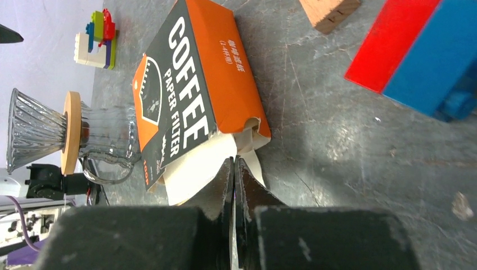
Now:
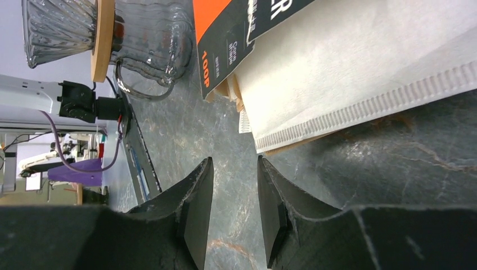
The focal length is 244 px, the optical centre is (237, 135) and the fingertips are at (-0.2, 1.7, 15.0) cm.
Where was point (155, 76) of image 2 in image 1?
[117, 162]
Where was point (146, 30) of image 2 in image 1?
[107, 129]
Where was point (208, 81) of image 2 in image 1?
[147, 181]
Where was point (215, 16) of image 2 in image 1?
[149, 138]
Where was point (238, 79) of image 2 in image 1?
[164, 180]
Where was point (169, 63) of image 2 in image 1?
[128, 151]
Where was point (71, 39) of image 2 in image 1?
[45, 142]
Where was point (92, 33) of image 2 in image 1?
[62, 137]
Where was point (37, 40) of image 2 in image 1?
[18, 144]
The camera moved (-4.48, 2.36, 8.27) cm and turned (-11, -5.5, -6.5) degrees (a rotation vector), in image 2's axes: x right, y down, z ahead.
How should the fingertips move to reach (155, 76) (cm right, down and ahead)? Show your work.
Same point in image 1: (117, 162)
Lens distortion: small
Corrected for the turn = (117, 162) rotated by (11, 5.5, 6.5) degrees = (145, 103)
Disparity in y = 103 - 76 = 27 px
Pixels from centre = 103 - 135 = -32 px
Depth = (focal length * move down - pixels from centre * move ahead) / disparity = (244 * 2.36 - (-32) * 8.27) / 27 = (575.84 - (-264.64)) / 27 = 840.48 / 27 = 31.1 cm
Right of the camera = (x - centre x) * depth / focal length = (155 - 237) * 31.1 / 244 = -10.5 cm
Down from the camera = (y - centre y) * depth / focal length = (76 - 135) * 31.1 / 244 = -7.5 cm
Offset = (right, down, depth) - fingertips = (-10.5, -7.5, 31.1) - (-0.2, 1.7, 15.0) = (-10.3, -9.2, 16.1) cm
If I closed now, would that point be between the fingertips? no
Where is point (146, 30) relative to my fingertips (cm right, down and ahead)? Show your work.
Same point in image 1: (107, 129)
Lens distortion: small
Corrected for the turn = (107, 129) rotated by (11, 5.5, 6.5) degrees = (137, 69)
Disparity in y = 69 - 30 = 39 px
Pixels from centre = 69 - 135 = -66 px
Depth = (focal length * move down - pixels from centre * move ahead) / disparity = (244 * 2.36 - (-66) * 8.27) / 39 = (575.84 - (-545.82)) / 39 = 1121.66 / 39 = 28.8 cm
Right of the camera: about -10.8 cm
Down from the camera: about -12.5 cm
Offset = (right, down, depth) - fingertips = (-10.8, -12.5, 28.8) - (-0.2, 1.7, 15.0) = (-10.6, -14.2, 13.8) cm
If I closed now, would that point be between the fingertips? no
